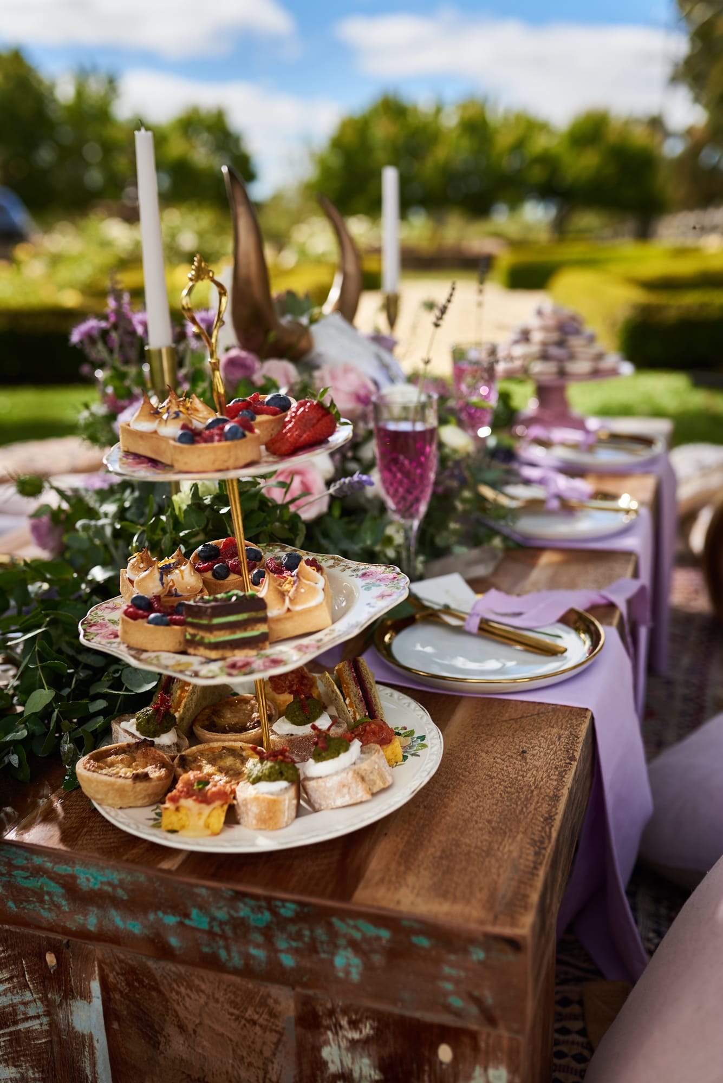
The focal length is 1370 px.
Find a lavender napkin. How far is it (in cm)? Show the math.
Location: (612, 771)
Edge pixels: (553, 592), (634, 979)
Size in pixels = sqrt((634 - 553)^2 + (979 - 592)^2) = 395 px
Real size ≈ 36.1 cm
Depth = focal length * real size / size in pixels = 1370 * 36.1 / 395 = 125.2 cm
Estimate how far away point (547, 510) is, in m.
1.652
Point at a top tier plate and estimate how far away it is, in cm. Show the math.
Location: (252, 470)
Edge pixels: (111, 472), (350, 437)
Size in pixels = sqrt((350 - 111)^2 + (472 - 437)^2) = 242 px
Real size ≈ 15.2 cm
Depth = focal length * real size / size in pixels = 1370 * 15.2 / 242 = 86.0 cm
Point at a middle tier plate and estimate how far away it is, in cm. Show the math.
Location: (279, 655)
Edge pixels: (88, 645), (406, 593)
Size in pixels = sqrt((406 - 88)^2 + (645 - 593)^2) = 322 px
Real size ≈ 21.0 cm
Depth = focal length * real size / size in pixels = 1370 * 21.0 / 322 = 89.3 cm
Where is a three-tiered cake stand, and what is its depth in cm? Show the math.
Location: (274, 658)
Edge pixels: (196, 260), (317, 840)
Size in pixels = sqrt((317 - 196)^2 + (840 - 260)^2) = 592 px
Real size ≈ 38.6 cm
Depth = focal length * real size / size in pixels = 1370 * 38.6 / 592 = 89.3 cm
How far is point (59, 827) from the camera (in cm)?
93.4
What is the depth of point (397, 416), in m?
1.210
